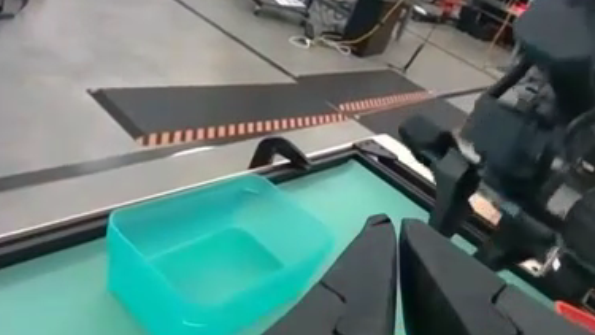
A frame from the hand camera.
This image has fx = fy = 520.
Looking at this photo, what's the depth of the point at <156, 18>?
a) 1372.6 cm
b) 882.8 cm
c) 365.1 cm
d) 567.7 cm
c) 365.1 cm
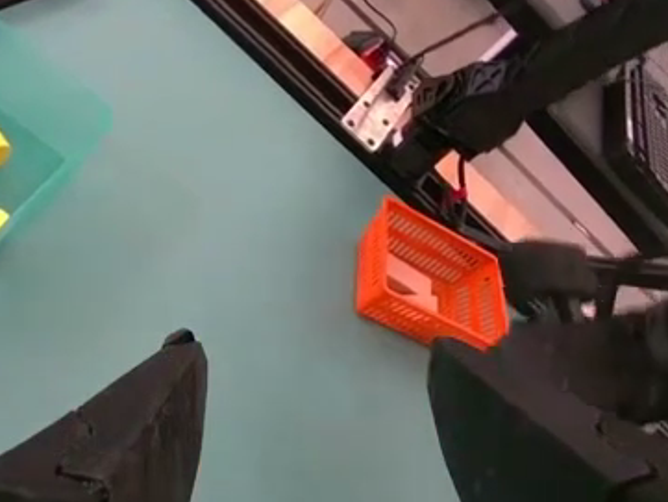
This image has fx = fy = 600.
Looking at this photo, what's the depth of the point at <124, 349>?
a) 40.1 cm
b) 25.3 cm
a) 40.1 cm
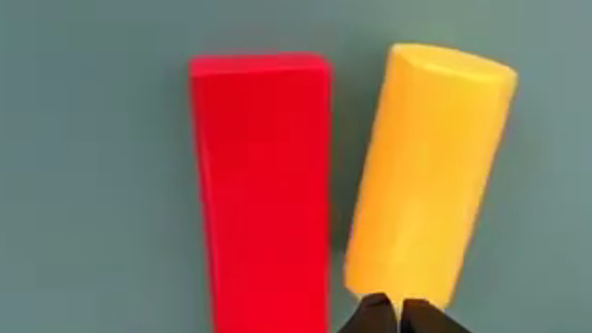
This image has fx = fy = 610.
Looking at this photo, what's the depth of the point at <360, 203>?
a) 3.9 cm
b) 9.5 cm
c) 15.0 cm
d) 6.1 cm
c) 15.0 cm
